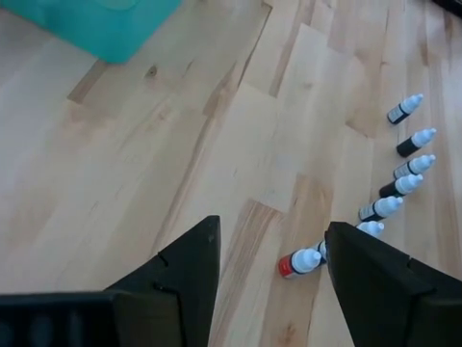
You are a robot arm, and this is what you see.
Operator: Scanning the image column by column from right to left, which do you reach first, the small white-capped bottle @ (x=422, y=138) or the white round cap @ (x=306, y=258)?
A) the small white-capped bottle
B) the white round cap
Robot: A
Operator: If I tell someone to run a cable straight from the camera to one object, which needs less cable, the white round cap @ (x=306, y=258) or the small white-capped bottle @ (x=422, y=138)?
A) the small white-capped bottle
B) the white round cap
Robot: B
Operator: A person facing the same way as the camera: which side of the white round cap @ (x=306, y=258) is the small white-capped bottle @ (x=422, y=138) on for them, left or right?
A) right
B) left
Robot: A
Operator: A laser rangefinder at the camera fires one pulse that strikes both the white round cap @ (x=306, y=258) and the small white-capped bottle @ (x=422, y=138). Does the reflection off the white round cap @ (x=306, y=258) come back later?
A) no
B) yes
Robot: A
